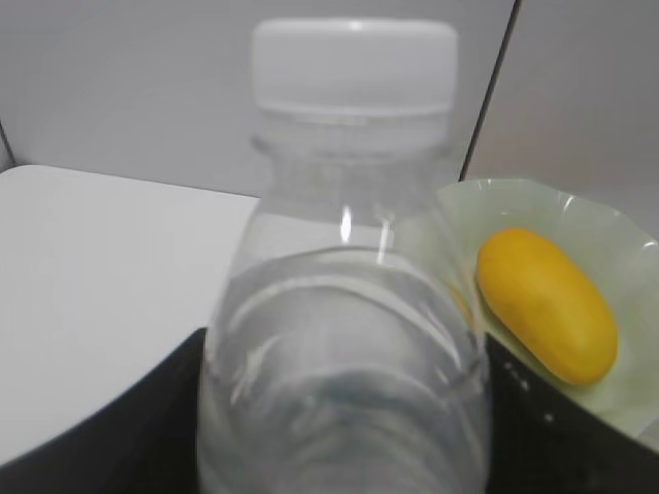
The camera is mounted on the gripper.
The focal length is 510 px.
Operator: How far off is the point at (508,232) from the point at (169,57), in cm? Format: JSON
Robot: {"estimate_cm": 27.6}
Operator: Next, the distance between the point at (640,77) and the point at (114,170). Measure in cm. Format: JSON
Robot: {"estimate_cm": 41.4}
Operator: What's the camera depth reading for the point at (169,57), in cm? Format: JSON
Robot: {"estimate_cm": 36.4}
